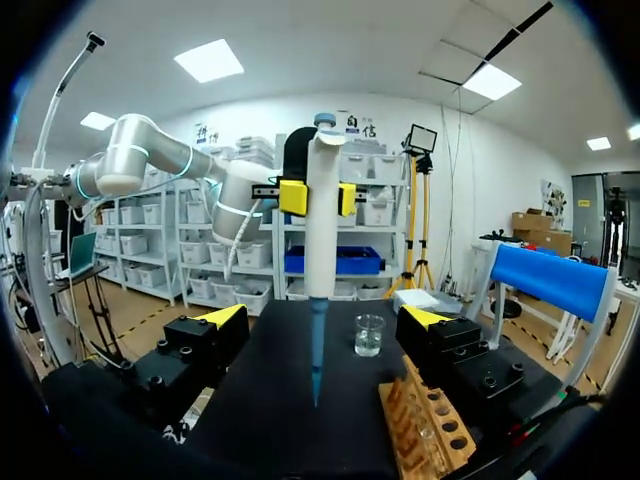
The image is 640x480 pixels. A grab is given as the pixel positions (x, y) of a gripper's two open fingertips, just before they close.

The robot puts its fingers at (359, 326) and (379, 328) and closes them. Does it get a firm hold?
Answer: No

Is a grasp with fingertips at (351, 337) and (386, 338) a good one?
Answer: Yes

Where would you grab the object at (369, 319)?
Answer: [[350, 330], [387, 333]]

